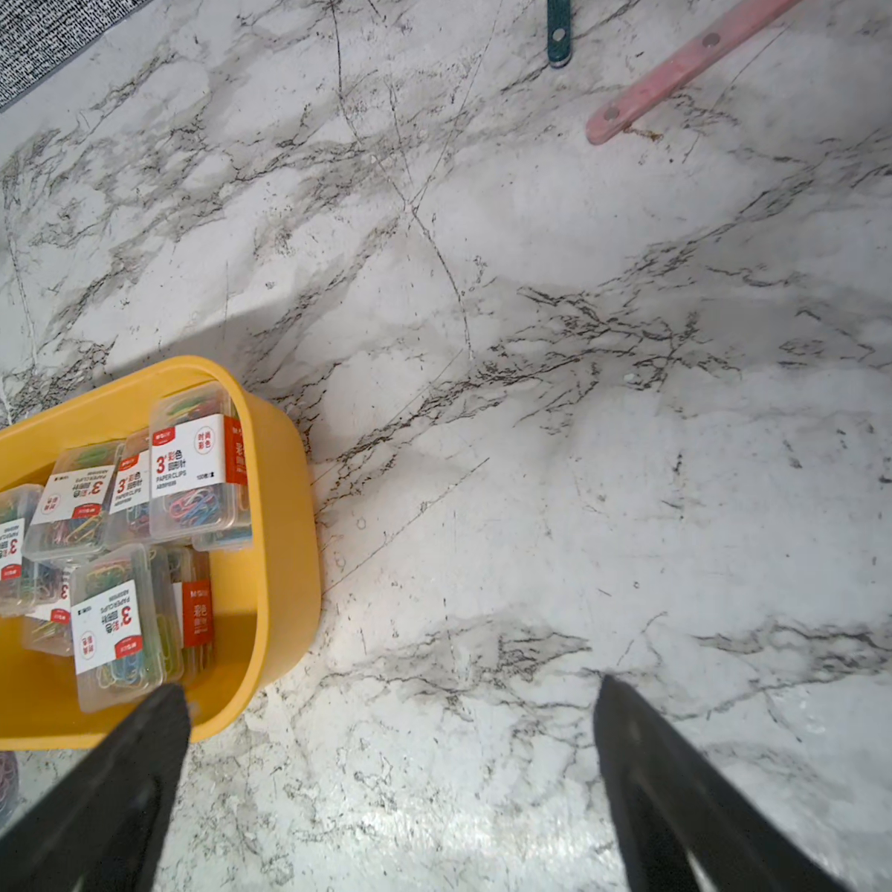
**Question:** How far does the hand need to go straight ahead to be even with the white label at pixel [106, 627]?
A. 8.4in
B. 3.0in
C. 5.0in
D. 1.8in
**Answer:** C.

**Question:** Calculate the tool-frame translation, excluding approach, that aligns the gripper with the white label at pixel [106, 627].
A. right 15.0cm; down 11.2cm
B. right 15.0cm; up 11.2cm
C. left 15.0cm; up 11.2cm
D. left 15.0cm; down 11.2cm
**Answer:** D.

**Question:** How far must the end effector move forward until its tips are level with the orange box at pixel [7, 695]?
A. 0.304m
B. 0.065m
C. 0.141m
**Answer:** C.

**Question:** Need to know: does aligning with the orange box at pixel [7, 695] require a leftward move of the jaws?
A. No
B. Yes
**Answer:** B.

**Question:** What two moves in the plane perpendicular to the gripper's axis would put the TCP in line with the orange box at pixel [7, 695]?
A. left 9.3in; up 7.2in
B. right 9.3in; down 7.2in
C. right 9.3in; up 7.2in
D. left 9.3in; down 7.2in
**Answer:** D.

